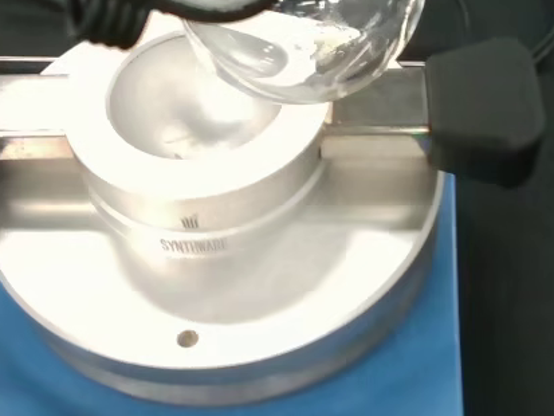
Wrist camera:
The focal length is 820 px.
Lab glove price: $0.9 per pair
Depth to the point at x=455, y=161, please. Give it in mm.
229 millimetres
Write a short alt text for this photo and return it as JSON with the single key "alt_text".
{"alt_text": "A clear rounded glass vessel held above a silver metal holder with a bowl-shaped recess"}
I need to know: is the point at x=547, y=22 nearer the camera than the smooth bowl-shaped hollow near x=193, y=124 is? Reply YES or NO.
NO
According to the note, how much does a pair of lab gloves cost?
$0.9 per pair
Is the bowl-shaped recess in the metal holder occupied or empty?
It looks empty.
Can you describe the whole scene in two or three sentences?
A clear, rounded glass vessel is near the top of the view, above a shiny silver metal holder with a bowl-shaped recess. The holder sits on a wide round metal base with black handles or grips at the side, and a blue surface lies beneath it. The area to the right is dark.
